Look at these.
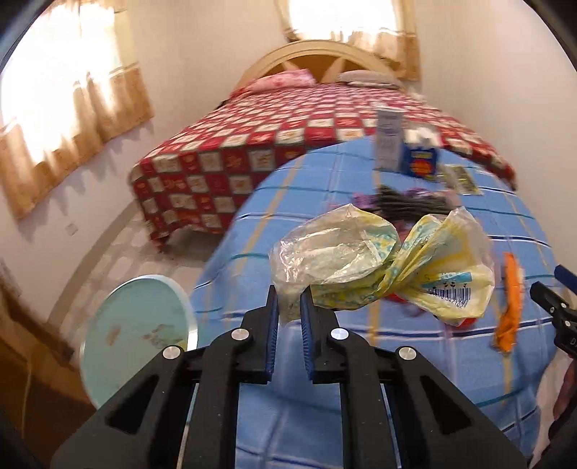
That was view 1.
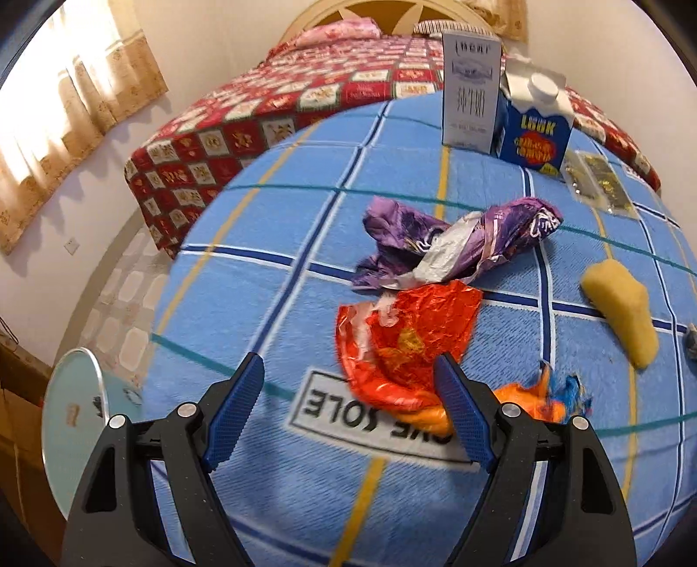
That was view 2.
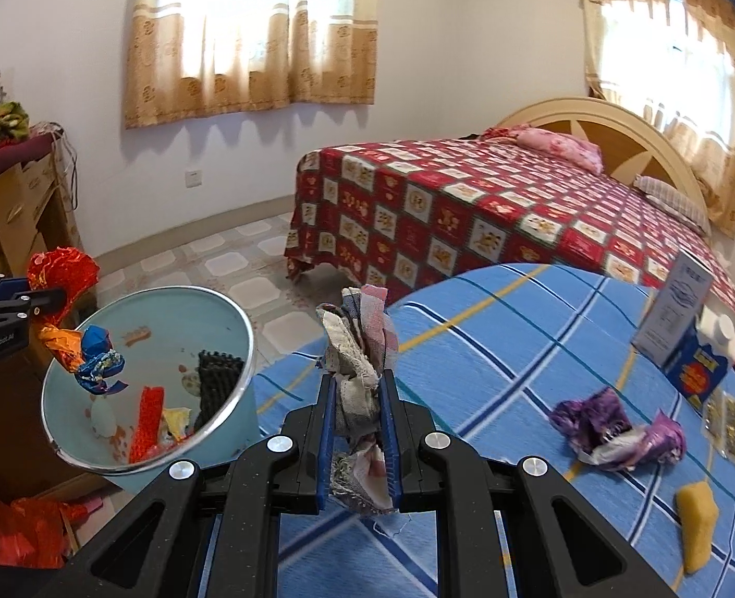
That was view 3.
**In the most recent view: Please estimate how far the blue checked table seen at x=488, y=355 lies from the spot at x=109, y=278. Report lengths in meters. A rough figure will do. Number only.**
1.72

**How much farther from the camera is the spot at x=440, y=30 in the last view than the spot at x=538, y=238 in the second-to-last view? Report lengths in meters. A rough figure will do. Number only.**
1.80

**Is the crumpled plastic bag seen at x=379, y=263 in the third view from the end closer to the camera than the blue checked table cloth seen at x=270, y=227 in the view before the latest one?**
yes

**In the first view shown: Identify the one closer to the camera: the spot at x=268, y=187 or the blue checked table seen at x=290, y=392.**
blue checked table seen at x=290, y=392

